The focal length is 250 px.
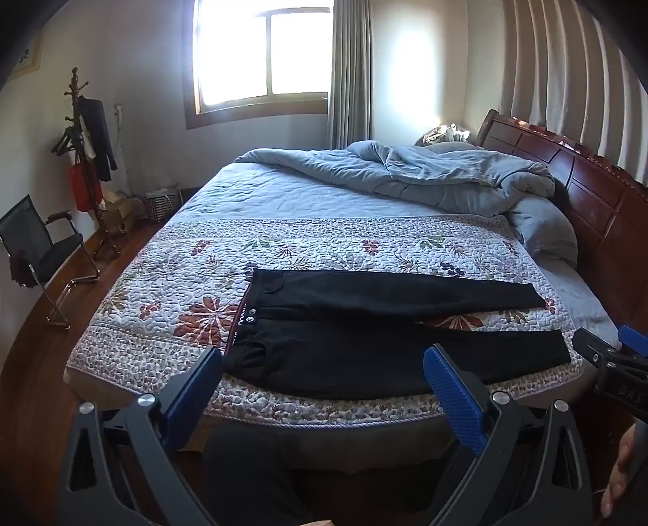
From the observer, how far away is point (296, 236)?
0.87 m

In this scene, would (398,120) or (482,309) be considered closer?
(482,309)

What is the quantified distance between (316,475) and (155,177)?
289.4 centimetres

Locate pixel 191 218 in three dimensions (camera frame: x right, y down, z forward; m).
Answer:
(-0.615, -0.263, 1.013)

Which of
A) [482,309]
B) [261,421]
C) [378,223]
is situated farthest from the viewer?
[378,223]

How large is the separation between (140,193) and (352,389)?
300.7 centimetres

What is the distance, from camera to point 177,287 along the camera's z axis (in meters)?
0.63

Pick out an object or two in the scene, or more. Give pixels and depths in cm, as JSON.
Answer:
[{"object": "floral quilt", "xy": [170, 283], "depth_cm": 64.8}, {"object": "waistband", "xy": [241, 319], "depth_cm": 55.6}, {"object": "pants", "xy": [389, 324], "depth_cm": 54.9}]

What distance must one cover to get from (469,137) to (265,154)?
169.0 cm

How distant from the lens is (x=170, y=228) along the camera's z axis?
3.068 feet

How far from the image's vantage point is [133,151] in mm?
1829

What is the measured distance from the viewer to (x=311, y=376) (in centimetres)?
44.7

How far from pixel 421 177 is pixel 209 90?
2.14 meters

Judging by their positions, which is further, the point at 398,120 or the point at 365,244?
the point at 398,120

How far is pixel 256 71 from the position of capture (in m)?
1.65

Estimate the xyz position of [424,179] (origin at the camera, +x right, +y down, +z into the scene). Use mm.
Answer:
(469, -446, 1028)

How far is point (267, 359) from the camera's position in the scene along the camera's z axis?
1.532 ft

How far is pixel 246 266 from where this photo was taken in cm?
72.1
